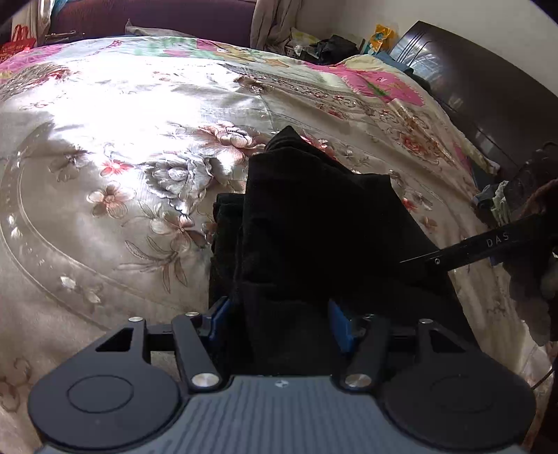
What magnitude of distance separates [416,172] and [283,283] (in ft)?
1.645

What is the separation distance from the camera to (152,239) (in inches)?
7.01

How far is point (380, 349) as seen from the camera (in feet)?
0.240

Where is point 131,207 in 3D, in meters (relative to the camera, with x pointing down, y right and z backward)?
(-0.029, -0.122, -0.187)

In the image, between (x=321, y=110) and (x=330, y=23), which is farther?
(x=330, y=23)

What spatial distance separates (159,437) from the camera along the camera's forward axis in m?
0.039

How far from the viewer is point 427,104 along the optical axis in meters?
0.770

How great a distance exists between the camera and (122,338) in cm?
7.9

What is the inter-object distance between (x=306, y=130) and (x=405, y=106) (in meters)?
0.576

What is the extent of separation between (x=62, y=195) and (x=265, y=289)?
19.6 centimetres

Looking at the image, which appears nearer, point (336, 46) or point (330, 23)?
point (336, 46)

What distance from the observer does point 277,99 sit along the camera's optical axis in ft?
1.582

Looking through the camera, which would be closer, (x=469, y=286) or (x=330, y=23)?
(x=469, y=286)

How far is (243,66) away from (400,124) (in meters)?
0.508

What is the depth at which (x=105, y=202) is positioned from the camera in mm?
179

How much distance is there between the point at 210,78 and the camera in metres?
0.462

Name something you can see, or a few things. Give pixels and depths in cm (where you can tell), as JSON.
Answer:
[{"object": "black pants", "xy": [314, 223]}, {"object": "floral satin bedspread", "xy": [122, 147], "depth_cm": 23.3}, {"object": "dark headboard", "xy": [488, 87]}]

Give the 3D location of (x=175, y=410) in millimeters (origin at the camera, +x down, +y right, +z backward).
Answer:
(39, -24, -48)
